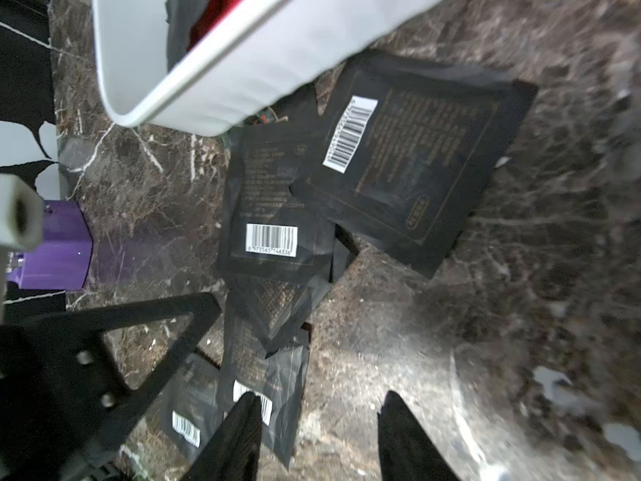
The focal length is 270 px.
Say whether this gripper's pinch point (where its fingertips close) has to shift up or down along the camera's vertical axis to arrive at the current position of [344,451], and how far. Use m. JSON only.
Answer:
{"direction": "down", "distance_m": 0.057}

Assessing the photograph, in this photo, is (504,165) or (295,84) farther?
(295,84)

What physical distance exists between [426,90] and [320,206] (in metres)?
0.068

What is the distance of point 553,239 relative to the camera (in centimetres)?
10.1

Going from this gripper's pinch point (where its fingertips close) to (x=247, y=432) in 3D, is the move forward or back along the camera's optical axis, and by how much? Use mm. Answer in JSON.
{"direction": "back", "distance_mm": 20}

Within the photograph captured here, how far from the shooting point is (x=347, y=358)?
14.8 centimetres

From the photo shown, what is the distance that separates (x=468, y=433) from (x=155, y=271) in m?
0.283

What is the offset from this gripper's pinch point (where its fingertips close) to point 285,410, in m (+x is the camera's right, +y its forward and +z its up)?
(-0.021, 0.076, -0.049)

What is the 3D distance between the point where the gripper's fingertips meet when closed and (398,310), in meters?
0.059

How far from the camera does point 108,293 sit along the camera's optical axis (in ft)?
1.121

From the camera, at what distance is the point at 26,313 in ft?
1.428

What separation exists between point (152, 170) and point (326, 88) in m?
0.212

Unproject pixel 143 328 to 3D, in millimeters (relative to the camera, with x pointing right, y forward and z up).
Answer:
(-194, 288, -90)

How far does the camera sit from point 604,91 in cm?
9.4

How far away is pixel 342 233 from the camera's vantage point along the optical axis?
0.148 m

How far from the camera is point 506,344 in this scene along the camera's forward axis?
0.356 ft

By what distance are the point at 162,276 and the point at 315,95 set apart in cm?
21.6

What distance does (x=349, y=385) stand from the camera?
14.7 centimetres

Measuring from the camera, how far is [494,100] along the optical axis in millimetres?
109

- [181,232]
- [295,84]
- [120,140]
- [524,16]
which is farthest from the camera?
[120,140]

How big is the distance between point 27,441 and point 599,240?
20.7 cm

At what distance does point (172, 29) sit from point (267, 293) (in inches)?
7.63

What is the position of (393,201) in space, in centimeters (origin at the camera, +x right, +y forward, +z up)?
(3.2, 12.1, 1.6)

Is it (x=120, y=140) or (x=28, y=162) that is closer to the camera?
(x=120, y=140)

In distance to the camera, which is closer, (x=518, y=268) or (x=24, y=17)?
(x=518, y=268)

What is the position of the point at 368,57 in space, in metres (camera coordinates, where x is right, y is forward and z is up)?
(0.024, 0.138, 0.086)

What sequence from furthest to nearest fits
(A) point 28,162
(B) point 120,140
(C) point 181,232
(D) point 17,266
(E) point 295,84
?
(A) point 28,162
(D) point 17,266
(B) point 120,140
(C) point 181,232
(E) point 295,84
